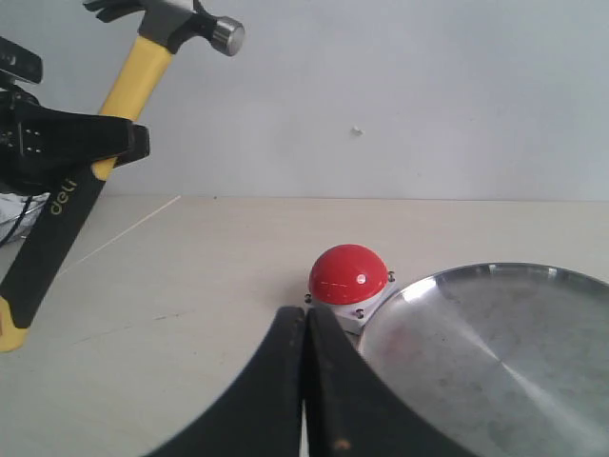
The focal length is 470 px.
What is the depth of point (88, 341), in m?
0.658
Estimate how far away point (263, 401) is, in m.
0.075
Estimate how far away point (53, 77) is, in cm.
111.3
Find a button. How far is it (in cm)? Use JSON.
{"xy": [348, 276], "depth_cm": 52.2}
